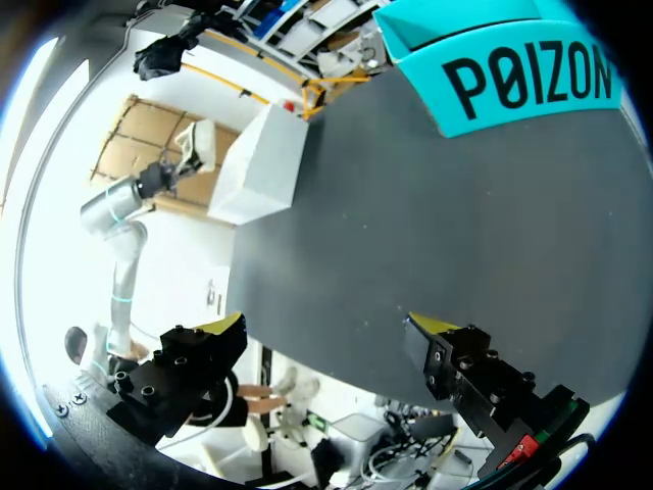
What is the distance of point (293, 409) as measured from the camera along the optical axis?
1.334 meters

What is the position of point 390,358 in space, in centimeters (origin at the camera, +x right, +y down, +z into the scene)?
(8.8, 16.2, 26.0)

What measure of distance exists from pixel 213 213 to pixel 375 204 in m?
0.586

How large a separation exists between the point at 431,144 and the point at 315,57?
2.481m

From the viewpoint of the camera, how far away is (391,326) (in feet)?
0.901

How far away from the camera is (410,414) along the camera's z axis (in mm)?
681

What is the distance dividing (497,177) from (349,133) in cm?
33.8

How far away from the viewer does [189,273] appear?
1351 millimetres

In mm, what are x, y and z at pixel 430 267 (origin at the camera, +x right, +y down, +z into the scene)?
(133, 33, 256)

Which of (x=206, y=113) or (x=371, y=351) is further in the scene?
(x=206, y=113)

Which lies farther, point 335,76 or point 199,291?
point 335,76

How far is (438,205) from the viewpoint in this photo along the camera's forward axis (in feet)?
0.872

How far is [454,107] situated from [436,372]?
29.4 cm

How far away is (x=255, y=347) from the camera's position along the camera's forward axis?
1672 mm

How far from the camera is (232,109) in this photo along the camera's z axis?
162.4cm

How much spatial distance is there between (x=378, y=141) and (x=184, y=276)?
1543 millimetres

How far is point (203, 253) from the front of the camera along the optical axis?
143.5 centimetres

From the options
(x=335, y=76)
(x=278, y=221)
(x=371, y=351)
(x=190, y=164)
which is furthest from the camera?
(x=335, y=76)

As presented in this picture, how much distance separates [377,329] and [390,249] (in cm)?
11.8

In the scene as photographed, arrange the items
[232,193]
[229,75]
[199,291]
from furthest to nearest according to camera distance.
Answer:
[229,75] > [199,291] > [232,193]

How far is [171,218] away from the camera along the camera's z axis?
1.283m

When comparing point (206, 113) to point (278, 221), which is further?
point (206, 113)

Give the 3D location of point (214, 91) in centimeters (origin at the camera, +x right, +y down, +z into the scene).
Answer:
(-107.9, -145.2, 149.7)
